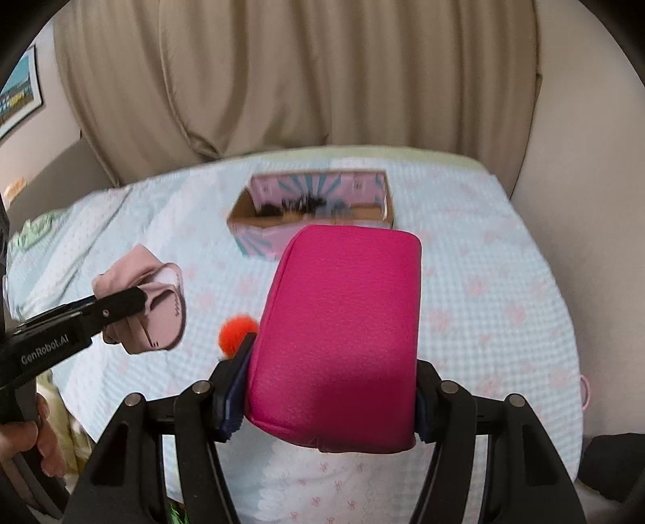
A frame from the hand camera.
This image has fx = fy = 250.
> Range to the bed located at <503, 302>? Use a full sentence.
In camera coordinates, the bed located at <503, 302> has a depth of 34.5 cm.
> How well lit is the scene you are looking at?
The scene is evenly lit and bright enough to make things out clearly.
> Which is nearer to us in this shot, the orange pompom located at <236, 329> or the spot at pixel <428, 447>? Use a full sentence.
For the orange pompom located at <236, 329> versus the spot at pixel <428, 447>, closer to the camera is the spot at pixel <428, 447>.
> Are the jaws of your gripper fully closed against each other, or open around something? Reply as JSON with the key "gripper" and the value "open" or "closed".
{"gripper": "open"}
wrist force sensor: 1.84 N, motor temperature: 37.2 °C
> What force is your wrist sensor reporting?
The wrist force sensor reports 1.84 N.
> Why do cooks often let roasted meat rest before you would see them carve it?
Resting helps the meat hold on to its juices when it is cut.
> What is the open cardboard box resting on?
The bed
